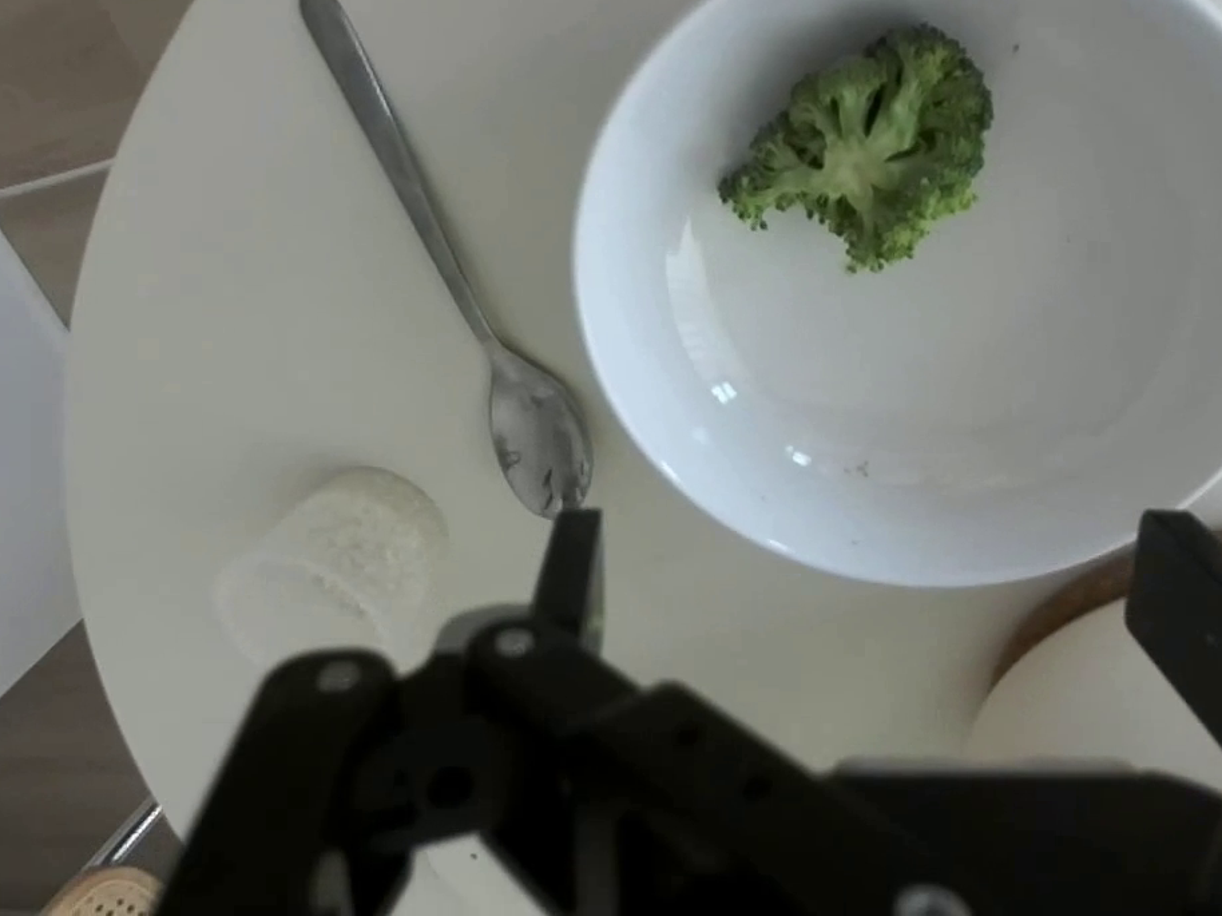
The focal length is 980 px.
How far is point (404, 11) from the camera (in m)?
0.293
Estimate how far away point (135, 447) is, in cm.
42.5
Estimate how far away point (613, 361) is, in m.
0.282
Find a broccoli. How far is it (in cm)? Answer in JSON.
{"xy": [872, 149], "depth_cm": 24.7}
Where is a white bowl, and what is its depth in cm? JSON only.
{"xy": [1059, 313], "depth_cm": 28.8}
